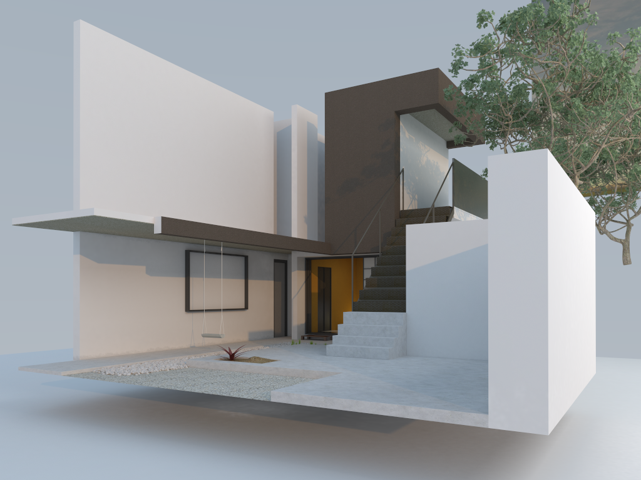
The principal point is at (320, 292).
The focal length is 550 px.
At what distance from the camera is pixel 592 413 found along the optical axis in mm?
8342

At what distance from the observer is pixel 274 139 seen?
49.1 feet

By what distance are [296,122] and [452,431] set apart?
9066 millimetres

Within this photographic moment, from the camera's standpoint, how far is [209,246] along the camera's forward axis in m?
12.1

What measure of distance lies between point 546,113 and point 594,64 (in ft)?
3.75

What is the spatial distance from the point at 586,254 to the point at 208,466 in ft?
17.4

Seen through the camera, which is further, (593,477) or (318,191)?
(318,191)

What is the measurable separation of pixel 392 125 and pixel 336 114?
1.48 m

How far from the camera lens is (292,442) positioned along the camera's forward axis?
6725 millimetres

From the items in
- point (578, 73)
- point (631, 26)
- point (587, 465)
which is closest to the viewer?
point (587, 465)

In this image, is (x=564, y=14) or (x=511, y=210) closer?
(x=511, y=210)

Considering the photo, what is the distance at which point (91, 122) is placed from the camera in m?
9.58

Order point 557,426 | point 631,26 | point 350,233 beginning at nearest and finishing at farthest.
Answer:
point 557,426
point 350,233
point 631,26

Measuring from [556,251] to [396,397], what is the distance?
6.77 ft

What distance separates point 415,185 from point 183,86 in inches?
220

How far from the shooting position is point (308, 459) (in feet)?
19.7

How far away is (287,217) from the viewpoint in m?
14.7

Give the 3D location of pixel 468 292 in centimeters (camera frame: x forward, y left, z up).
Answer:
(893, -239, -1)

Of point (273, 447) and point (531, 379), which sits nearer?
point (531, 379)

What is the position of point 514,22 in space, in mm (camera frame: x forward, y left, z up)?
(7689, -2704, 3762)

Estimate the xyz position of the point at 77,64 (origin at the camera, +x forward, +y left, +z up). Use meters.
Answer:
(9.44, 4.15, 3.90)

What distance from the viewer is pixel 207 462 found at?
19.4ft

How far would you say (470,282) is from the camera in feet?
29.2
